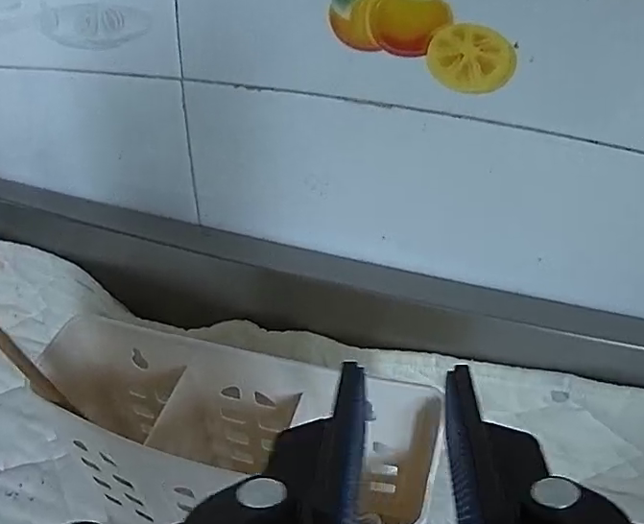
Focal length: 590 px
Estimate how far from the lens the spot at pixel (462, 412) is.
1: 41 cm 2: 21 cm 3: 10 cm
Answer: 3
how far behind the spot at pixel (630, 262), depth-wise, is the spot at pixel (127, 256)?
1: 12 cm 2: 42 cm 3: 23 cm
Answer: 1
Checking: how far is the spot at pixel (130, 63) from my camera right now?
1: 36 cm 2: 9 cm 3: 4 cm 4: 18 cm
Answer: 1
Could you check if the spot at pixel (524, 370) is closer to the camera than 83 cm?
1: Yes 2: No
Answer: 1
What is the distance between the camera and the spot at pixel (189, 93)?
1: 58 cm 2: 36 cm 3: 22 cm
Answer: 2
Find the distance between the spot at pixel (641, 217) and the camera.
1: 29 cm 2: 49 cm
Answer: 1
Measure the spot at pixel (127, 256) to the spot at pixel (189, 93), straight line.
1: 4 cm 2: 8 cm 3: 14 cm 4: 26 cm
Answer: 3
